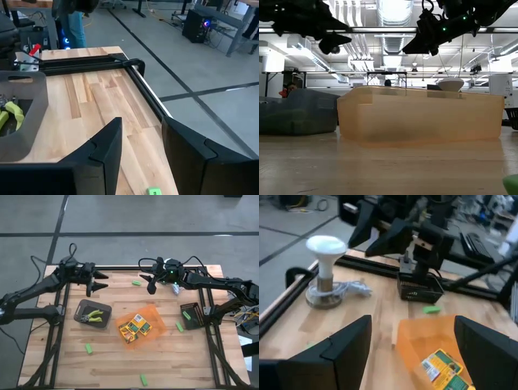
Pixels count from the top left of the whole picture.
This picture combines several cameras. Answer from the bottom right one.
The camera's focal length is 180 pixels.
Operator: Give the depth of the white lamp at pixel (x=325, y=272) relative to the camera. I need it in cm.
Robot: 45.7 cm
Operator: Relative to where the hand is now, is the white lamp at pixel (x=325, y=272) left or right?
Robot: left
